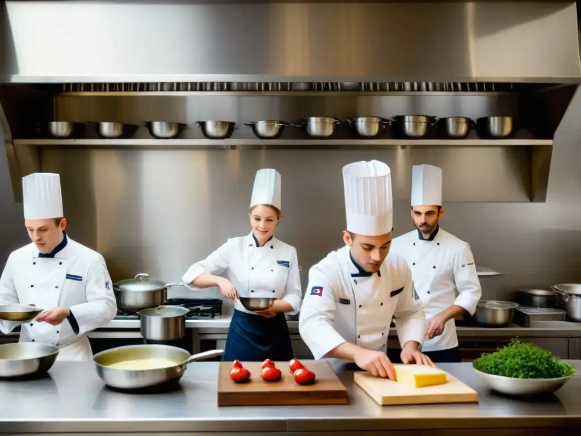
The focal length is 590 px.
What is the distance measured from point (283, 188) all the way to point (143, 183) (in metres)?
1.02

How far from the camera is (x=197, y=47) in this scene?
345 cm

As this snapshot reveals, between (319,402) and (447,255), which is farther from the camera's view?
(447,255)

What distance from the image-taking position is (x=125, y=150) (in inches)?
170

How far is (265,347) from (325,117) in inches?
60.7

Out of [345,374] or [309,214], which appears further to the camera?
[309,214]

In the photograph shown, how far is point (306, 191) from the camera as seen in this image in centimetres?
433

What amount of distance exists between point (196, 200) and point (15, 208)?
131 centimetres

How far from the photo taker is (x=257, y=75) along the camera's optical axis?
342 centimetres

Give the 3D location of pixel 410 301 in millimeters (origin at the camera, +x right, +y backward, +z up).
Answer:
(510, -2523, -353)

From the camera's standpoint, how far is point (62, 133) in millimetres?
3957

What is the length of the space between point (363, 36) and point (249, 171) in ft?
4.37

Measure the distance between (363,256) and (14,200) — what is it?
2.98 meters

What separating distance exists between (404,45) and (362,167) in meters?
1.45

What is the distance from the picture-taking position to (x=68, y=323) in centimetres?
302

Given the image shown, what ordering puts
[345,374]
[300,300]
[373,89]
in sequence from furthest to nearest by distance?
[373,89], [300,300], [345,374]

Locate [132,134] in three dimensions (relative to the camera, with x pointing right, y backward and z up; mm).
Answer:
(-1129, -4242, 594)

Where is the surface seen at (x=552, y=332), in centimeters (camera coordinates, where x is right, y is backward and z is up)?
(164, -372, -72)

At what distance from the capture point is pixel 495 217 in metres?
4.32

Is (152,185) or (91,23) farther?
(152,185)

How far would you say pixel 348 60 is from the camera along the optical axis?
3451 mm

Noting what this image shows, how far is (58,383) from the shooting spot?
2.05 meters

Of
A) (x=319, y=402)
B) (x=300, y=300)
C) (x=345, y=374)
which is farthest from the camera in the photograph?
(x=300, y=300)
